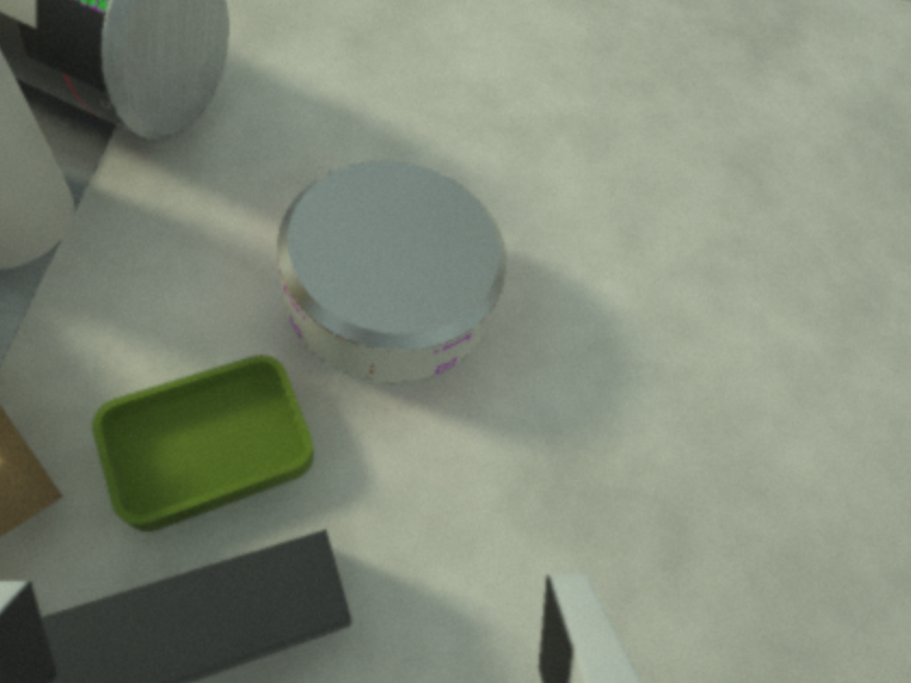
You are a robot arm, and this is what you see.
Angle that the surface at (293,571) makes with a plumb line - 90 degrees
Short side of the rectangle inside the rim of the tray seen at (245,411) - 4 centimeters
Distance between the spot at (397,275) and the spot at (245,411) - 7 centimeters
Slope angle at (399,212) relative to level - 0 degrees
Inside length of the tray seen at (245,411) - 6 centimeters
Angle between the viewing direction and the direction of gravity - 31 degrees
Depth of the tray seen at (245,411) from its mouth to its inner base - 1 centimeter
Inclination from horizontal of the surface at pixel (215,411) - 0 degrees
